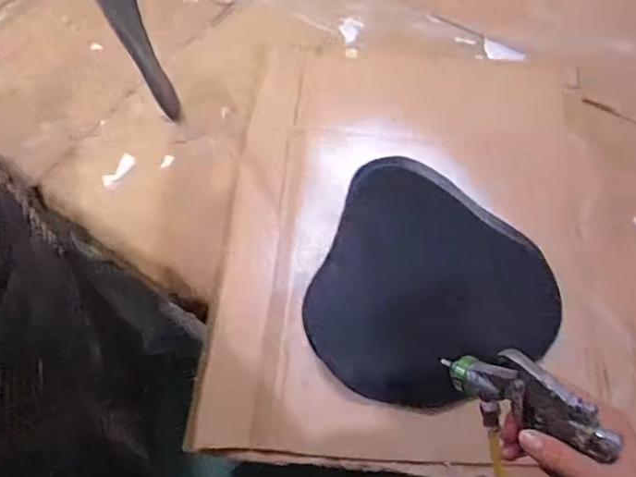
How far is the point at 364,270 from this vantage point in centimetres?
79.4

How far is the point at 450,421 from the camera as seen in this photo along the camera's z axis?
0.661 m

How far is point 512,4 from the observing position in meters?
1.120

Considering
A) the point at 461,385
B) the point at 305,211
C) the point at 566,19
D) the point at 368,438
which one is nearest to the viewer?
the point at 461,385

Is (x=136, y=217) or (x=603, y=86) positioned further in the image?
(x=603, y=86)

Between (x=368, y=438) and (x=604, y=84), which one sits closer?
(x=368, y=438)

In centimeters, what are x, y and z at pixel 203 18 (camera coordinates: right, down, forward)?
(-23.3, -45.0, 105.2)

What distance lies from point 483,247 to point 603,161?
29.3cm

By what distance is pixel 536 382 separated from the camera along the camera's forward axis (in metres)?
0.388

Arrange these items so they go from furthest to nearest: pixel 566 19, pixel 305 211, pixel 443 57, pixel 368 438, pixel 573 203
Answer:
1. pixel 566 19
2. pixel 443 57
3. pixel 573 203
4. pixel 305 211
5. pixel 368 438

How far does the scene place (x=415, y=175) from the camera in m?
0.816

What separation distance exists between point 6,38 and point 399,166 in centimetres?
81.9

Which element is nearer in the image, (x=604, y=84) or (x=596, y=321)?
(x=596, y=321)

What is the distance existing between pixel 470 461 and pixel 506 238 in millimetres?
318

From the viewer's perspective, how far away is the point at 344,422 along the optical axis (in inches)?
27.40

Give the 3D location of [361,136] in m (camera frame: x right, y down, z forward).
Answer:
(0.079, -0.185, 0.937)

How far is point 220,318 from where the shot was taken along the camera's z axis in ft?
2.413

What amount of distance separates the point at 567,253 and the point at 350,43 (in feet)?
1.892

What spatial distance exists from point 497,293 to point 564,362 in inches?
5.00

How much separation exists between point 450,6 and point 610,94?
42.1 centimetres

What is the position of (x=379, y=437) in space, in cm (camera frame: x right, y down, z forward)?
(8.1, 26.3, 68.3)

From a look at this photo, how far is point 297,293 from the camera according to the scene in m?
0.748

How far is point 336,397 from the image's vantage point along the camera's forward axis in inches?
27.78
